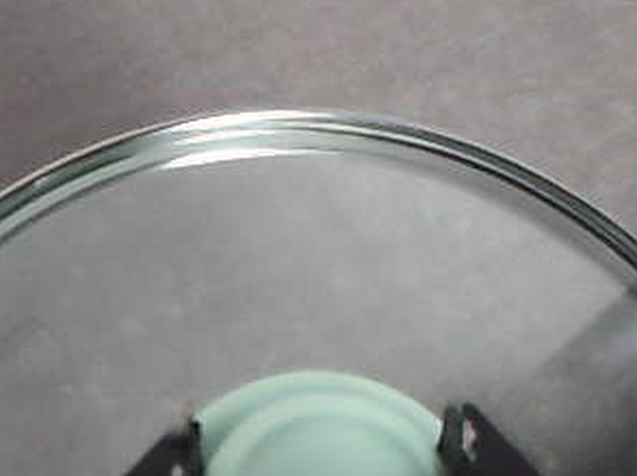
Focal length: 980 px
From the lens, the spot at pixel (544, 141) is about 18.4 inches away.
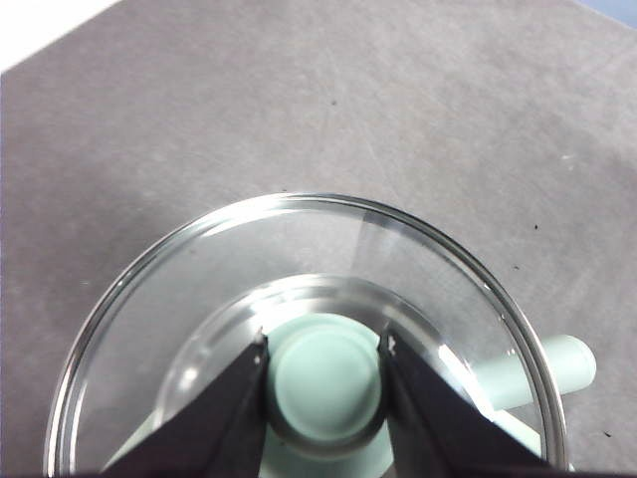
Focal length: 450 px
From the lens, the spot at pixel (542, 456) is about 5.7 inches away.
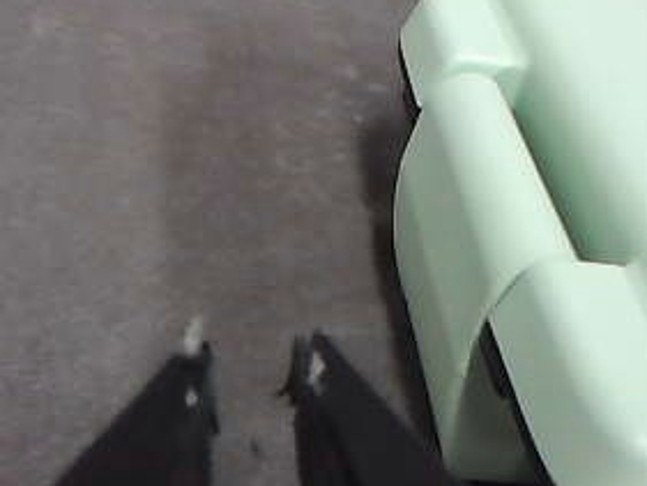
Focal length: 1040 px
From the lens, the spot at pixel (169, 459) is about 3.7 inches away.
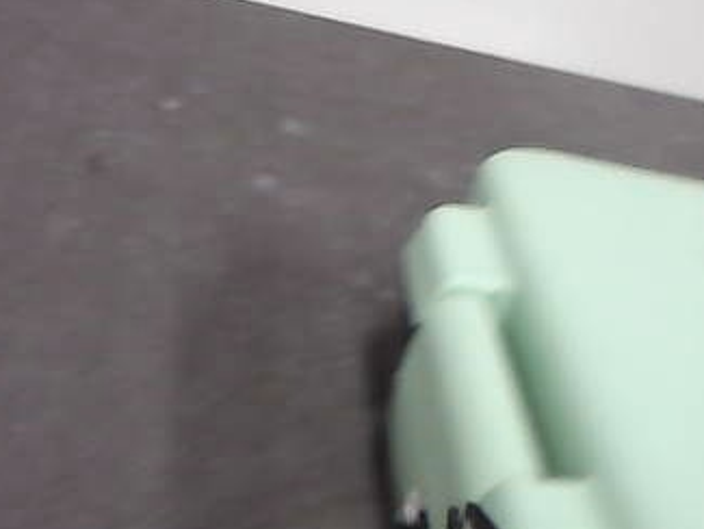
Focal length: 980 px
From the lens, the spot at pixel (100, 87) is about 20.8 inches away.
